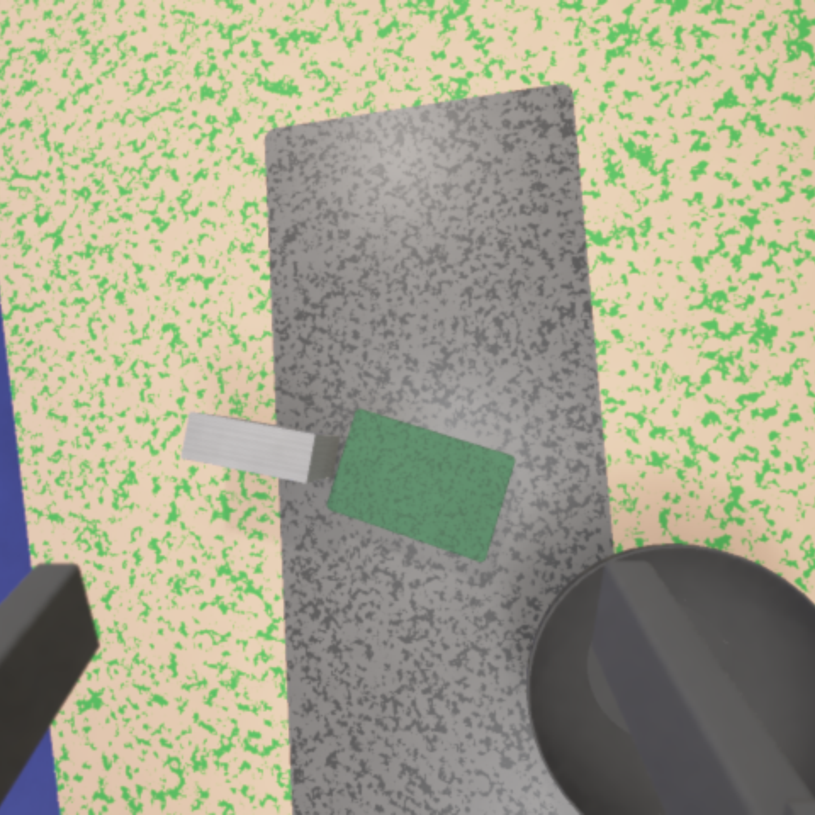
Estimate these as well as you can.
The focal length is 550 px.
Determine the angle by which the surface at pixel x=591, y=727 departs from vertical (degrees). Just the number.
63

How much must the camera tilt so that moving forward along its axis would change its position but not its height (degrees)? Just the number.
83

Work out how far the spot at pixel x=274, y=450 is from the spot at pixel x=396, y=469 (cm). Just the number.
8.2

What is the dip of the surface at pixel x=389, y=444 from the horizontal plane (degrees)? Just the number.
0

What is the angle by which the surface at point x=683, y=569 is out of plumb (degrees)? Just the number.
54

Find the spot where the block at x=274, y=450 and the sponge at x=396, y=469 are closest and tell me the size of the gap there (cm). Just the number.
0.6

